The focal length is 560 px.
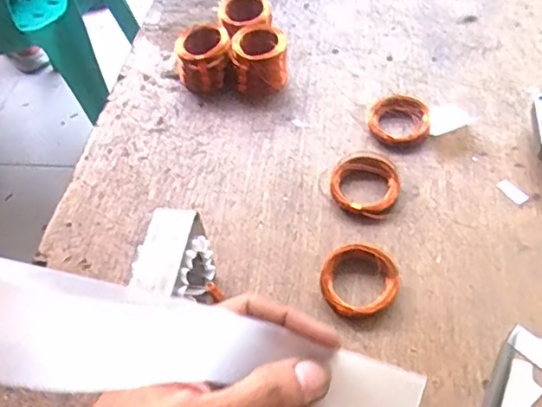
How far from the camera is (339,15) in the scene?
58.2 centimetres

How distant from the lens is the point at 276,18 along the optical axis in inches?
22.81

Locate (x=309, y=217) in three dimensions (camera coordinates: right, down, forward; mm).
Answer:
(29, 11, 420)

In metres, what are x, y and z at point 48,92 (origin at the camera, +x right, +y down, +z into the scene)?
(-0.644, -0.323, 1.610)

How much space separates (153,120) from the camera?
0.502 meters

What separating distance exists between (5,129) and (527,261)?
1530 millimetres

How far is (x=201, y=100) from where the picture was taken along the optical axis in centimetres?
51.5

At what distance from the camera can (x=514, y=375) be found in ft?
1.079

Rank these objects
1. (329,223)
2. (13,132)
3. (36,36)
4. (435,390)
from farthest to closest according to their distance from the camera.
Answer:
1. (13,132)
2. (36,36)
3. (329,223)
4. (435,390)

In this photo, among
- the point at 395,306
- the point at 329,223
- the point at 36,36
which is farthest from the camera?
the point at 36,36

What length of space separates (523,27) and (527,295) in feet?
0.997

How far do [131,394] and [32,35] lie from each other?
1.025 meters

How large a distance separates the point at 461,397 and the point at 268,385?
151 mm

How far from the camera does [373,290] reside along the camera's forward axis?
375mm

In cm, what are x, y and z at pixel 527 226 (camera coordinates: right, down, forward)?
(18.3, 1.6, 39.5)

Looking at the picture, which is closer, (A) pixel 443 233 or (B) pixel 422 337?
(B) pixel 422 337

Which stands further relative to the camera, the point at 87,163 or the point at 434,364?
the point at 87,163

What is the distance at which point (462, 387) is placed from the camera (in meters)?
0.329

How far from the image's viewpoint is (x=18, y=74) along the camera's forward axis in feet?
5.383

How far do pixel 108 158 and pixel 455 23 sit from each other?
362 mm

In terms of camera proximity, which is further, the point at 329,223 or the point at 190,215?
the point at 329,223

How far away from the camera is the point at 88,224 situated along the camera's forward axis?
434mm

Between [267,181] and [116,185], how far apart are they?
124mm
